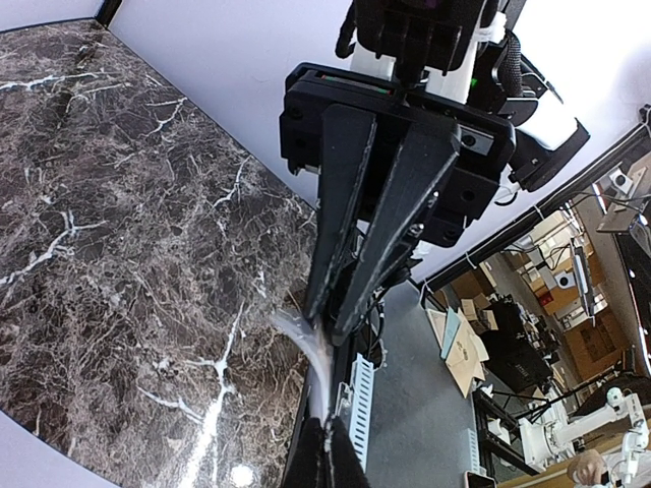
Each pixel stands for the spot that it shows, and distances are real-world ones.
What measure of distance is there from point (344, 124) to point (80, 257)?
311mm

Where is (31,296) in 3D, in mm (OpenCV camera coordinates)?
(-257, 46, 239)

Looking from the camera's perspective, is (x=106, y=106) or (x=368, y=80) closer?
(x=368, y=80)

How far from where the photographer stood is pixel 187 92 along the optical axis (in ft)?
2.180

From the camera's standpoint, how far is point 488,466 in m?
0.616

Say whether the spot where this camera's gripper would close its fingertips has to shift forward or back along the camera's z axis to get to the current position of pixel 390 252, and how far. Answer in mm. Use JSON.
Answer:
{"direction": "forward", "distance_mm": 20}

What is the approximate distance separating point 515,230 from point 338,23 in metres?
0.577

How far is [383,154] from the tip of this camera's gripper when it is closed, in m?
0.106

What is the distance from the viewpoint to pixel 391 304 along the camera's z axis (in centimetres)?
70.6

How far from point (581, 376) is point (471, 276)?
10.838 feet

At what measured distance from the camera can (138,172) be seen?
16.47 inches

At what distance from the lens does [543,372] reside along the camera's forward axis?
3004mm

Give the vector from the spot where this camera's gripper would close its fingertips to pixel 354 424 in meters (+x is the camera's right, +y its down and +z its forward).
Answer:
(0.049, 0.191, 0.341)

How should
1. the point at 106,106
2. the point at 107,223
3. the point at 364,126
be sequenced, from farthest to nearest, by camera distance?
the point at 106,106 → the point at 107,223 → the point at 364,126

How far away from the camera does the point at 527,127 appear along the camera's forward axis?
29.6 centimetres

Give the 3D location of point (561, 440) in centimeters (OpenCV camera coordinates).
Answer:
(69.4, 55.2, 71.0)

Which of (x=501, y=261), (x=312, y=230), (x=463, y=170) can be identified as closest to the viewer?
(x=463, y=170)

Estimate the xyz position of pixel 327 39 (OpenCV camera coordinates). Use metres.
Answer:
(0.019, -0.385, 0.575)

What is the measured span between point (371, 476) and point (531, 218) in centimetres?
62.3

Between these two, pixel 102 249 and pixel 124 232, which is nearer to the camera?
pixel 102 249

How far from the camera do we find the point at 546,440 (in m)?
0.730

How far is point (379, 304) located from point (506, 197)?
0.302 metres

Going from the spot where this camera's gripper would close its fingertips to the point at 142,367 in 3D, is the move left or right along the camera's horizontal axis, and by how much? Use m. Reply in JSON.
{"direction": "left", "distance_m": 0.167}

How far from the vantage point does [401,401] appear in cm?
53.9

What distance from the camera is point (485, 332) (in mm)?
3234

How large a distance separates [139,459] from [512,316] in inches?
144.40

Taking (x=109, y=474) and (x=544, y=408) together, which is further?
(x=544, y=408)
